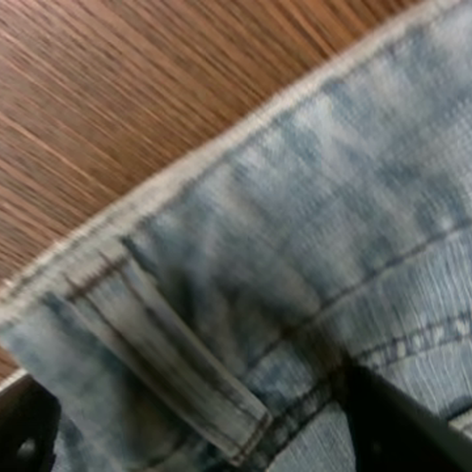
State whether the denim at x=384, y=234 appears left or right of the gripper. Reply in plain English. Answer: Relative to my fingers, the denim at x=384, y=234 is on my right.
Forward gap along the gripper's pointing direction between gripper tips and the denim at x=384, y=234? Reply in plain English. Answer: To be level with the denim at x=384, y=234, the gripper must still advance 0.6 centimetres.
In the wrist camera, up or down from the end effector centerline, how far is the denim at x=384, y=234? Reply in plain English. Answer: According to the wrist camera, the denim at x=384, y=234 sits relative to the claw's center line at 3.5 centimetres up.
